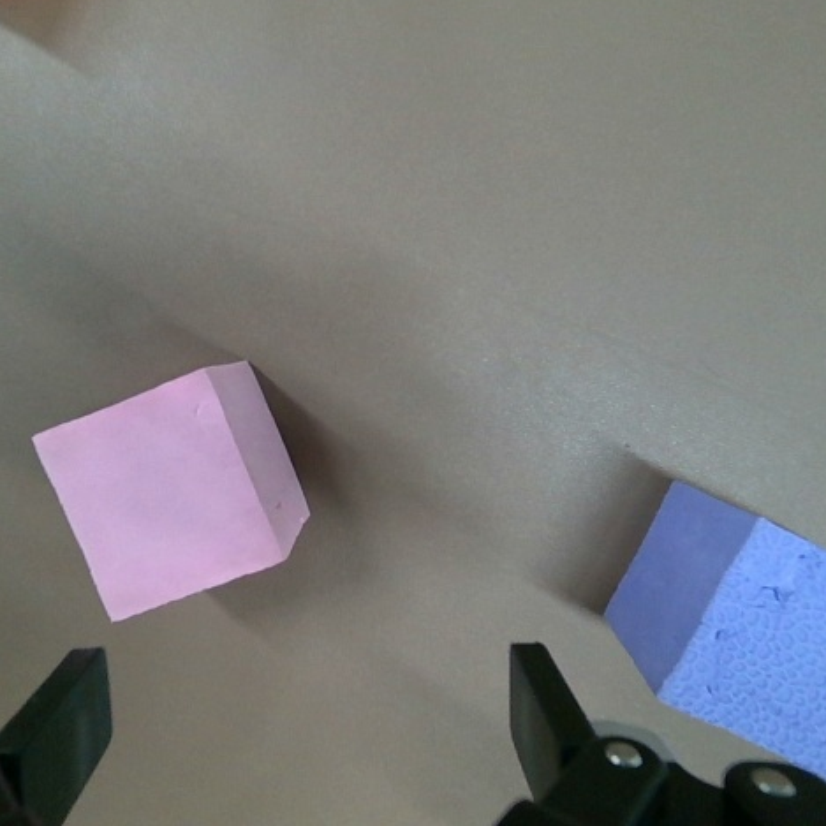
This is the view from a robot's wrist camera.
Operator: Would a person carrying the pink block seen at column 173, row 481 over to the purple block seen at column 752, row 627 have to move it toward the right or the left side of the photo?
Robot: right
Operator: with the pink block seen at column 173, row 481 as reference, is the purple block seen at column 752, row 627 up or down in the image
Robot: down
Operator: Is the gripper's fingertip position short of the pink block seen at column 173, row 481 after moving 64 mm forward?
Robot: no
